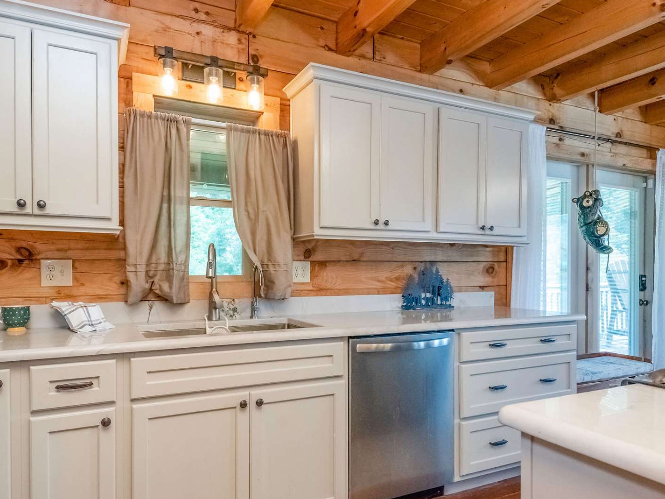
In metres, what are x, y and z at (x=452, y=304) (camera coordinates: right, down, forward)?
(0.80, 0.37, 3.24)

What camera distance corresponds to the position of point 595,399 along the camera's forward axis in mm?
987

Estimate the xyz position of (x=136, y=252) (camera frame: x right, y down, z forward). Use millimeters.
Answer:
(-911, 16, 2334)

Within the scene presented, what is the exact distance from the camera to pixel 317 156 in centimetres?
254

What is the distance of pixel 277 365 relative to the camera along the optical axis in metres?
2.10

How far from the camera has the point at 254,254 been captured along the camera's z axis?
2579 millimetres

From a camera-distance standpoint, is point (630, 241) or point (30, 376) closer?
point (30, 376)

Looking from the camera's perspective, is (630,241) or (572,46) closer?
(572,46)

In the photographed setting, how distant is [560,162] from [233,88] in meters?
2.56

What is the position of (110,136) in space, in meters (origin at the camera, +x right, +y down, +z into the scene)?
(-0.93, -0.47, 2.14)

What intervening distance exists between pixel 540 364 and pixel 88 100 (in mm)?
2611

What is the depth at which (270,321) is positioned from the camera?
8.43ft

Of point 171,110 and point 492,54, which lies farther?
point 492,54

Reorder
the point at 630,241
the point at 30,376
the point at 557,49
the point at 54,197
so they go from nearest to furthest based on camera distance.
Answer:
the point at 30,376 < the point at 54,197 < the point at 557,49 < the point at 630,241

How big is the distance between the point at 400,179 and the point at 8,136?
1810mm

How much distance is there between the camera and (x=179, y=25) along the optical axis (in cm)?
261

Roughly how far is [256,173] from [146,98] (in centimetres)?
63

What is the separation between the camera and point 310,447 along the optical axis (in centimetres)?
215

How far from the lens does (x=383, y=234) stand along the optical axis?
8.88ft

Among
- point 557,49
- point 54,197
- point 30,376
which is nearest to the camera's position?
point 30,376

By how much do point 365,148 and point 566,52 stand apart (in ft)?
4.47

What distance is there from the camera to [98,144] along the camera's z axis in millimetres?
2113

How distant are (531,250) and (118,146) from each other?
268 cm
